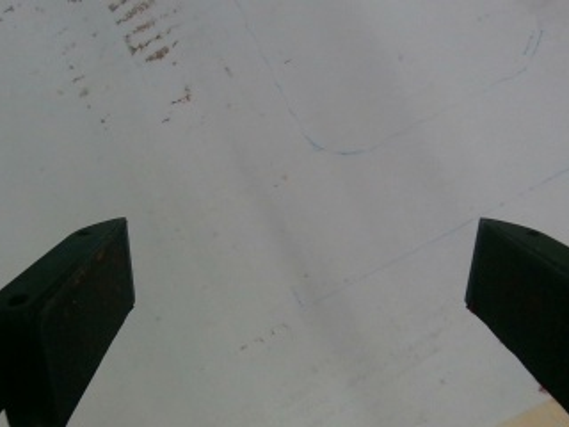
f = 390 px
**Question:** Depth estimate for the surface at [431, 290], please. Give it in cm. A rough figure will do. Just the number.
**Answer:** 26

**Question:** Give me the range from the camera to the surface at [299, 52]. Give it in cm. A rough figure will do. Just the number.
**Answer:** 26

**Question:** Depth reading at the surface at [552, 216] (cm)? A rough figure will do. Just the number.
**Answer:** 26

